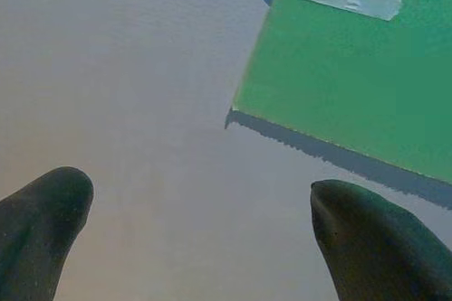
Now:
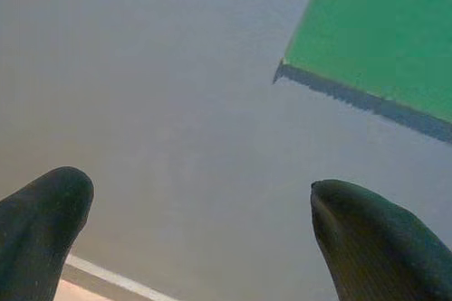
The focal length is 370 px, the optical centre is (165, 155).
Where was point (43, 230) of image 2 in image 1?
on the gripper
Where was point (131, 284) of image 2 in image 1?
out of view
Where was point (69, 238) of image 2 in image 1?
on the gripper
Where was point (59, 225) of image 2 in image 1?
on the gripper
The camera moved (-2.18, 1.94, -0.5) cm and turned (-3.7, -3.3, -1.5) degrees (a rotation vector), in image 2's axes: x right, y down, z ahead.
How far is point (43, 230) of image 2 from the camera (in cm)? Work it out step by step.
In image 1: it moves with the camera, so can't triangulate
Estimated depth ≈ 7.3 cm
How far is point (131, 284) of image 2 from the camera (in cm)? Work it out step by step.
In image 1: out of view, so can't triangulate
Estimated depth ≈ 71.6 cm
